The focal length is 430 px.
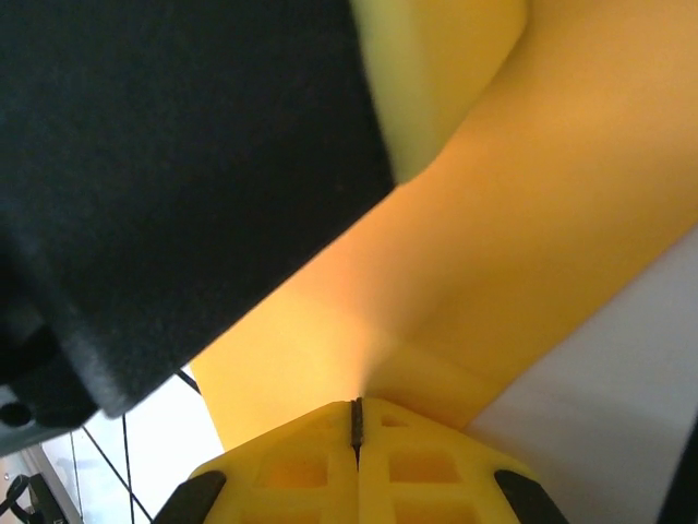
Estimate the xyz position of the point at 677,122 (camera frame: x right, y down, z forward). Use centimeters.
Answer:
(3.9, -1.7, 5.1)

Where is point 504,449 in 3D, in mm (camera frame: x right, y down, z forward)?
(27, 32, 74)

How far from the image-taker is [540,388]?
6.8 centimetres

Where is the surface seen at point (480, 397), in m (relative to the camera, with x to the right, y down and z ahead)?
(0.023, 0.023, 0.075)

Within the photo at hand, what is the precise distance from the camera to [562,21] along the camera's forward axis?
0.057m

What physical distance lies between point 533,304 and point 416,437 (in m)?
0.030

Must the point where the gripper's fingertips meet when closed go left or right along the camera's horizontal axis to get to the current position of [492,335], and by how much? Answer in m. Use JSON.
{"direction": "right", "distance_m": 0.022}

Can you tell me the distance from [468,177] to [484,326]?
25mm

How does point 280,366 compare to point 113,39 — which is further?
point 280,366

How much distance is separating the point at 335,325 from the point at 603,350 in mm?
53

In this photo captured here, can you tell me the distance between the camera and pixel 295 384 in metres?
0.111

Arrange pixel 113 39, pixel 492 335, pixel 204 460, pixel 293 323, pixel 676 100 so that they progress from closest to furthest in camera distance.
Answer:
pixel 113 39, pixel 676 100, pixel 492 335, pixel 293 323, pixel 204 460

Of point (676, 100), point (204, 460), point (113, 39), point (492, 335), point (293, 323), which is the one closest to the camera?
point (113, 39)

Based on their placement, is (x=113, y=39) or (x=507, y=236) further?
(x=507, y=236)

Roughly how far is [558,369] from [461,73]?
0.047 m

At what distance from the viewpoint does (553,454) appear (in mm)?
68

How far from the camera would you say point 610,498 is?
0.064 metres

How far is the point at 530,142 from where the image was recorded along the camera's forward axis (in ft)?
0.205

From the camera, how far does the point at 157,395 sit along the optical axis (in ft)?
0.579

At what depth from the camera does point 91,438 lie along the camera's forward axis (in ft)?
0.864

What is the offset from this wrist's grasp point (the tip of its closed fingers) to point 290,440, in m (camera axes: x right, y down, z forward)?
(-0.012, -0.005, -0.020)

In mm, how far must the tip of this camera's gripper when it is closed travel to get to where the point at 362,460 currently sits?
28

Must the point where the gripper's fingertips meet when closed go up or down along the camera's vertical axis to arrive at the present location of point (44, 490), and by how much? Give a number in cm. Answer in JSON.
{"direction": "down", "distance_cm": 17.1}

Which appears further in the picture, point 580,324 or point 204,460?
point 204,460

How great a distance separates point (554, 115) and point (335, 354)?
0.065 meters

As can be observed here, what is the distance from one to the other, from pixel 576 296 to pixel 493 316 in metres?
0.013

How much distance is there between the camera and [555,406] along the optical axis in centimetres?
6.7
